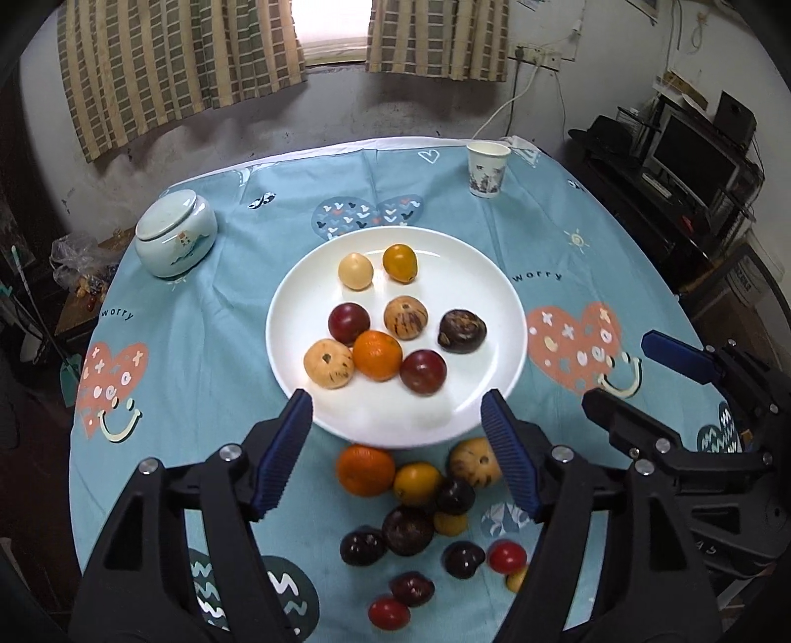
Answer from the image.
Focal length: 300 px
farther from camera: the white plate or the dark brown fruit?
the white plate

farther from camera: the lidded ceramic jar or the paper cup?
the paper cup

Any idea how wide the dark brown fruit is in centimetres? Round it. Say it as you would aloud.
five centimetres

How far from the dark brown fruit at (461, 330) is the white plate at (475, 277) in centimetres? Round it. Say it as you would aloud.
nine centimetres

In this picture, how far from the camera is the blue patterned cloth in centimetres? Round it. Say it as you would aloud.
thirty-six centimetres

